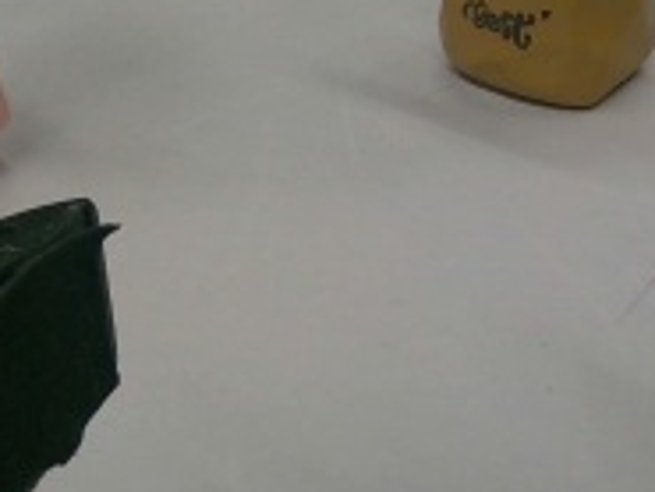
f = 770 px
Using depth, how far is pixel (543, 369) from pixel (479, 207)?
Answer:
7.0 cm
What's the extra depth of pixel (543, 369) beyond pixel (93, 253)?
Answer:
10.2 cm
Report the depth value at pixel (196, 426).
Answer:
19.1 cm
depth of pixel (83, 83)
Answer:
34.8 cm
